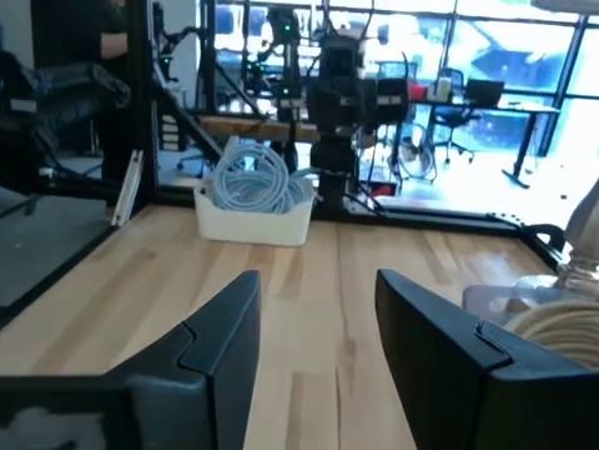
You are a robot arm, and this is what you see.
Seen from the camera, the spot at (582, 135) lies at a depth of 4313 millimeters.
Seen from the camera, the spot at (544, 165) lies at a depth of 4386 millimeters.
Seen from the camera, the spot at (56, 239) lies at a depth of 624 millimeters.
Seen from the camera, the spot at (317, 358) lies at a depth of 435 millimeters.
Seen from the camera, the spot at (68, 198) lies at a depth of 774 millimeters.
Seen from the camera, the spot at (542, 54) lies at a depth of 4160 millimeters.
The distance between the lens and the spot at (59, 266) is 550 millimeters.
